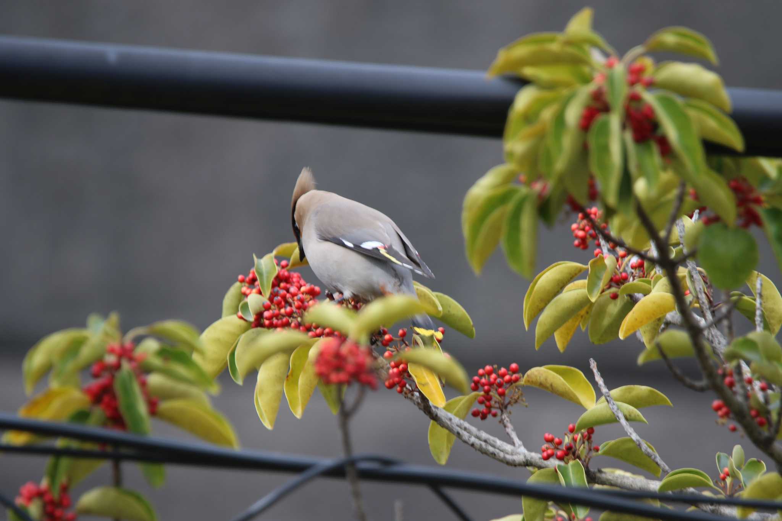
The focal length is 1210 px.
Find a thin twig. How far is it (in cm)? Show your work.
Location: (625, 421)
Edge pixels: (589, 359), (664, 474)
Apparent size = √((664 - 589)² + (474 - 359)²) = 137 px
True size ≈ 10.9 cm
Distance from the camera = focal length × true size / apparent size = 1210 × 10.9 / 137 = 96.3 cm
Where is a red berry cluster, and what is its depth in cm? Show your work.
Location: (285, 301)
Edge pixels: (239, 275), (337, 335)
Apparent size = √((337 - 239)² + (335 - 275)²) = 115 px
True size ≈ 9.7 cm
Distance from the camera = focal length × true size / apparent size = 1210 × 9.7 / 115 = 102.1 cm
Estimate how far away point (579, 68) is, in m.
0.72
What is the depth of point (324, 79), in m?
0.71
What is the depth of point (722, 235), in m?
0.74
